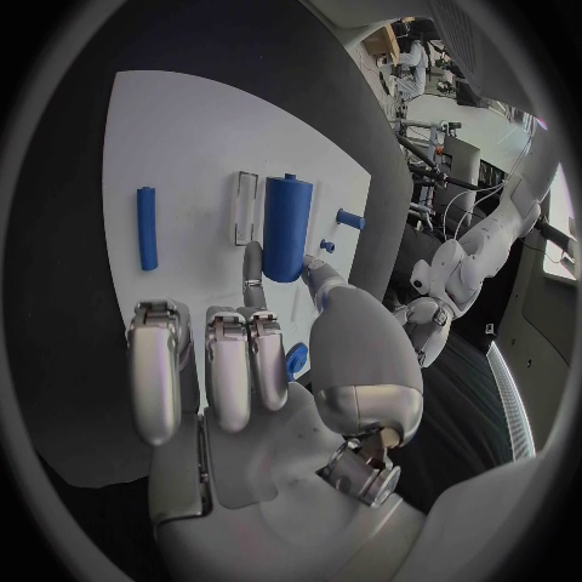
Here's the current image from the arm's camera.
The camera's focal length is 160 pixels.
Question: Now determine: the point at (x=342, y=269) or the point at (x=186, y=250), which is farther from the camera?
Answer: The point at (x=342, y=269) is the farther one.

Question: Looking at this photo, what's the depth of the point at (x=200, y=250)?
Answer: Its depth is about 13.7 cm.

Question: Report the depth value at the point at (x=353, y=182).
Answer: 24.5 cm from the camera.

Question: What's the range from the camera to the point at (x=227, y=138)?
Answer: I'd estimate 11.6 cm.

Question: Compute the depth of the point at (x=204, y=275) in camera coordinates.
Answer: Depth: 14.7 cm.

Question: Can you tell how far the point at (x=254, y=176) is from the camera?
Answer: Somewhere near 13.3 cm.

